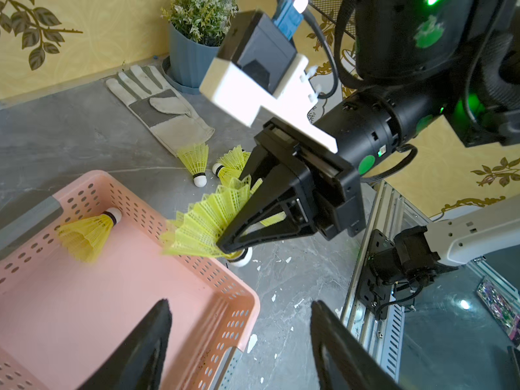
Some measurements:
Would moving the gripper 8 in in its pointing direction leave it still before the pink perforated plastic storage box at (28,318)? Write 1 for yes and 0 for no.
0

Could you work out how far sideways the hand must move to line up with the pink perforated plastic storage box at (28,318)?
Probably 25.8 cm left.

